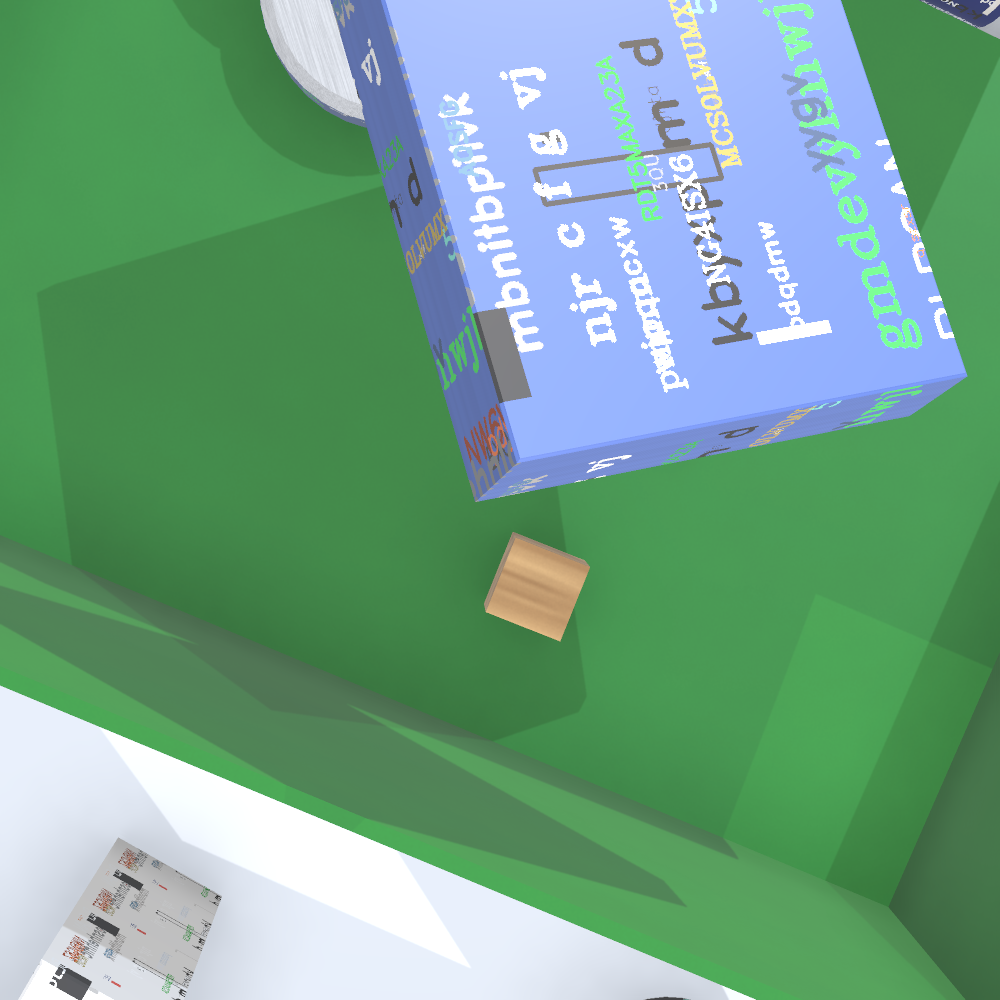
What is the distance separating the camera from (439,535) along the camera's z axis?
81.7 cm

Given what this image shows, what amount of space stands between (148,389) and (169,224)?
0.178 ft

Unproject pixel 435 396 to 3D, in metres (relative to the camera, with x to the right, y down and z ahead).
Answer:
(-0.021, -0.034, 0.814)

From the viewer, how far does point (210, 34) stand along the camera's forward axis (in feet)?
2.64

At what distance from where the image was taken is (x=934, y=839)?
809 mm

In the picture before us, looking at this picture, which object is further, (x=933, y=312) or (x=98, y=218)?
(x=98, y=218)

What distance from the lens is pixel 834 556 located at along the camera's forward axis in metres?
0.82

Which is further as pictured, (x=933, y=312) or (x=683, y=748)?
(x=683, y=748)

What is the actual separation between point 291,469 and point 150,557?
2.15 inches

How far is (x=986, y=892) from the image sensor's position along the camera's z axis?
733 mm

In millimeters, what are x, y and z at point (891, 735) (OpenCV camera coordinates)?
(130, 78, 826)

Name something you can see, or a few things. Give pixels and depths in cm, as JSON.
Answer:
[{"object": "block", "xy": [536, 586], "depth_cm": 79.3}]

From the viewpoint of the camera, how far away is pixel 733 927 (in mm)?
668

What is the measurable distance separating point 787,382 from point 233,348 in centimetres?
26.5

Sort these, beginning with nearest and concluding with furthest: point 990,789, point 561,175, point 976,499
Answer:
point 561,175, point 990,789, point 976,499

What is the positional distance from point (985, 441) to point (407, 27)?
306mm

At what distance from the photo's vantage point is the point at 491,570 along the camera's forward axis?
2.685 ft

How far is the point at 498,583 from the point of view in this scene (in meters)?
0.79
